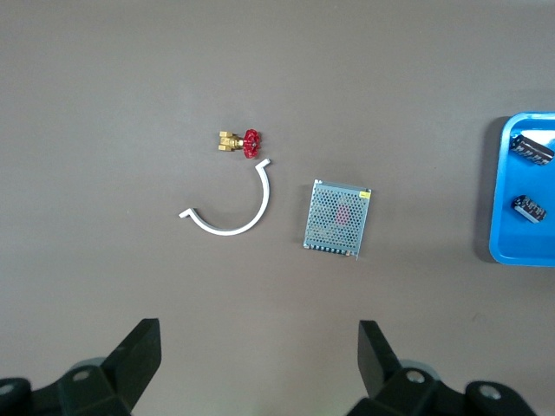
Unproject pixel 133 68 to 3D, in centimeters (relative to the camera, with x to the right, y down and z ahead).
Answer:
(-27.5, -26.9, 62.3)

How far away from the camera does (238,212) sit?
25.42 inches

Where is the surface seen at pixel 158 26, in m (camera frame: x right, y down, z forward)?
(-0.223, -0.339, 0.610)

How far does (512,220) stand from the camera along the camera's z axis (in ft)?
2.00

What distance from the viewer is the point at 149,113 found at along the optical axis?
63.2 centimetres

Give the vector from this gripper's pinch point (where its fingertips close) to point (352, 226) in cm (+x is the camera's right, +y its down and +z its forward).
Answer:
(13.8, -3.6, 43.1)

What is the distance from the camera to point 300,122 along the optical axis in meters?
0.61

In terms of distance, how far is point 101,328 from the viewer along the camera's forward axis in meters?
0.70

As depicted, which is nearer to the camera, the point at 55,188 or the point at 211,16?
the point at 211,16

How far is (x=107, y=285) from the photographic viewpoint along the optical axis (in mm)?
686

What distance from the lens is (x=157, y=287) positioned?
0.68 meters

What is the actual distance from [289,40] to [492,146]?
16.13 inches

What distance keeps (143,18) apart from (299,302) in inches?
23.95

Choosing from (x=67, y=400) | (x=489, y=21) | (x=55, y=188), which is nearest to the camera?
(x=67, y=400)

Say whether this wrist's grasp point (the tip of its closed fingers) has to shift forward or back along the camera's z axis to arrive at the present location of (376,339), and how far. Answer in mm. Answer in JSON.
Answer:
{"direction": "back", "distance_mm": 35}

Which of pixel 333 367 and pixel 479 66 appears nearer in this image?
pixel 479 66

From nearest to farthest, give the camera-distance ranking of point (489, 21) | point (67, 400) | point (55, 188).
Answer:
point (67, 400), point (489, 21), point (55, 188)

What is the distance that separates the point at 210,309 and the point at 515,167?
0.63 metres

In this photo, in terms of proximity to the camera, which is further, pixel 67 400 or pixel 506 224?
pixel 506 224

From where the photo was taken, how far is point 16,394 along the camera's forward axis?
9.5cm

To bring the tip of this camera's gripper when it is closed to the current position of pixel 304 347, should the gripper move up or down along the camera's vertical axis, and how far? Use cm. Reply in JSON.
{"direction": "down", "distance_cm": 21.1}

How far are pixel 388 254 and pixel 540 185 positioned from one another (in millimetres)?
293

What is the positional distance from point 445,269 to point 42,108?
831 mm

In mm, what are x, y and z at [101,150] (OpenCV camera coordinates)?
(-346, -119, 649)

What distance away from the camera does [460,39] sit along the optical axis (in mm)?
576

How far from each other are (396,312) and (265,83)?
49.9 cm

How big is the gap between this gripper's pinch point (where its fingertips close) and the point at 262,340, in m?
0.55
